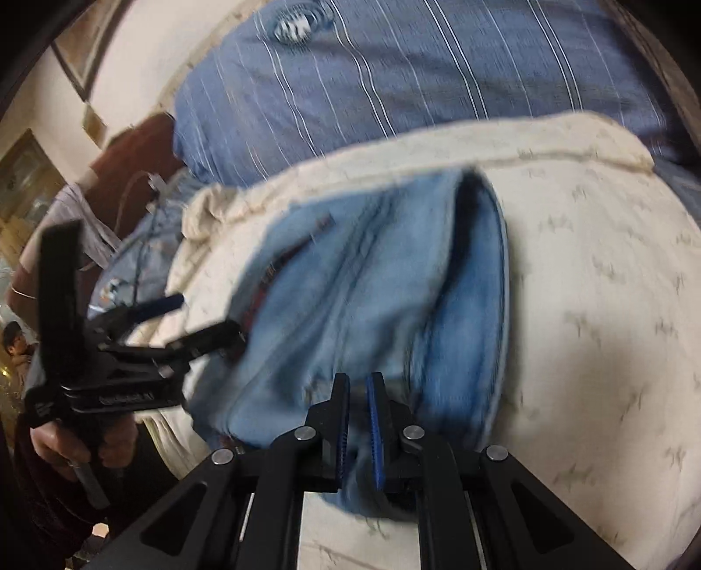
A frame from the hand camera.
### Which one is closer to the lens, pixel (466, 128) or pixel (345, 216), in this image?
[A] pixel (345, 216) [B] pixel (466, 128)
A

### From the camera, how far is pixel (293, 354)?
[A] 20.9 centimeters [B] 8.9 centimeters [C] 32.1 centimeters [D] 13.6 centimeters
D

### What's the range from the camera to pixel (433, 385)?
[A] 5.6 centimeters [B] 1.2 centimeters [C] 11.9 centimeters [D] 2.6 centimeters
C

### What's the distance from my viewpoint to pixel (425, 280)?
[A] 35.6 centimeters [B] 12.5 centimeters [C] 21.1 centimeters
B

